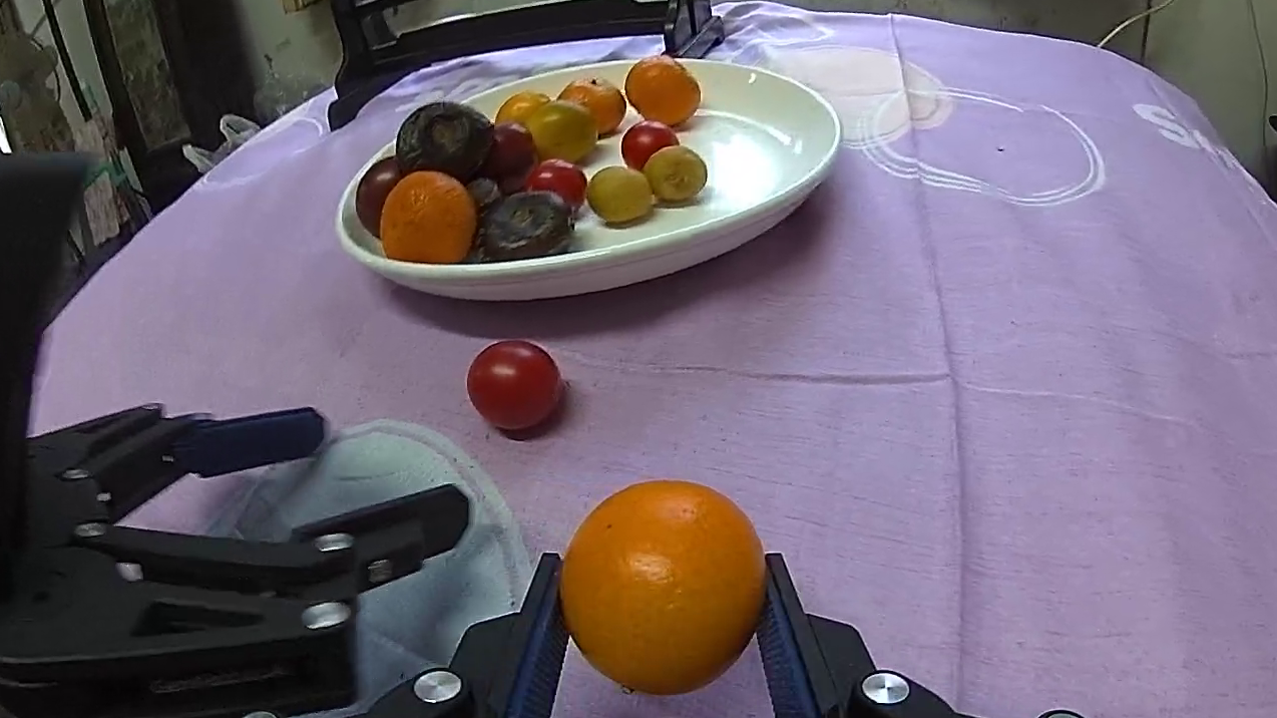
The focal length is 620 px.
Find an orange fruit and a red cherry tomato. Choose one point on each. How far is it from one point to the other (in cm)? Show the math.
Orange fruit: pixel (663, 572), depth ≈ 9.8 cm
Red cherry tomato: pixel (512, 381), depth ≈ 18.5 cm
Gap across the image ≈ 5.8 cm
Depth gap = 18.5 - 9.8 = 8.7 cm
Straight-line distance = √(gap across the image² + depth gap²) = √(5.8² + 8.7²) = 10.5 cm
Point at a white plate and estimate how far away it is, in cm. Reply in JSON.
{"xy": [763, 132], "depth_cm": 31.0}
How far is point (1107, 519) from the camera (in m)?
0.144
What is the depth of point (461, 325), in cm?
24.1
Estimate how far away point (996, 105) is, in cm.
31.9
